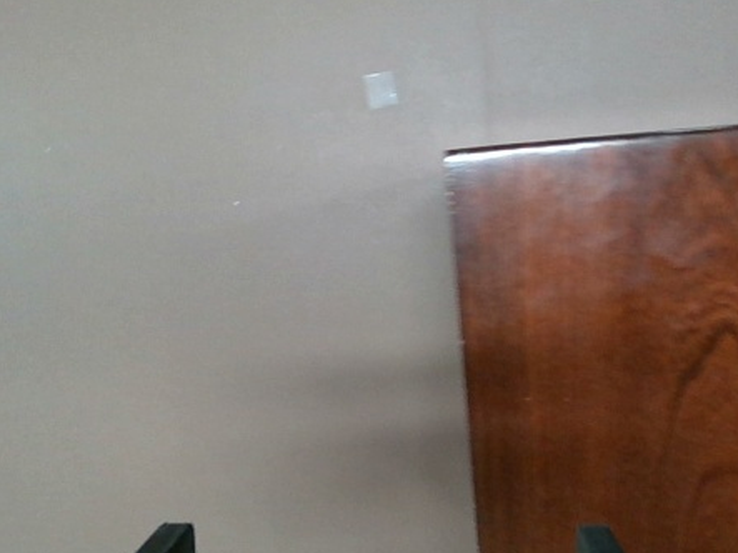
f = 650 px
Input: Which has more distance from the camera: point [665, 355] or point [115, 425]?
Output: Point [115, 425].
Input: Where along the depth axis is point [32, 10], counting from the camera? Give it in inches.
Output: 24.5 inches.
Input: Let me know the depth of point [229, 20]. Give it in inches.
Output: 23.5 inches.
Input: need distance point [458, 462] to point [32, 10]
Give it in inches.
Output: 22.5 inches.
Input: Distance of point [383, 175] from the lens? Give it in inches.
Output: 23.3 inches.
